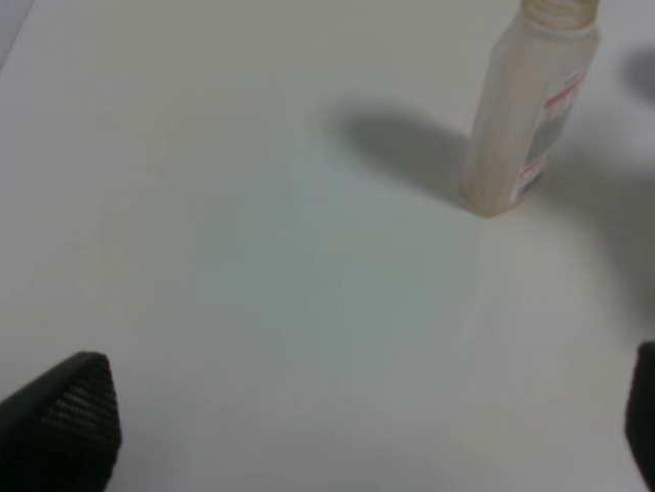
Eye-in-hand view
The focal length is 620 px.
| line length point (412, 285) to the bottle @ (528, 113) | 12cm |
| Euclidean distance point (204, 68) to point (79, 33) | 12cm |
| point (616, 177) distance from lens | 44cm |
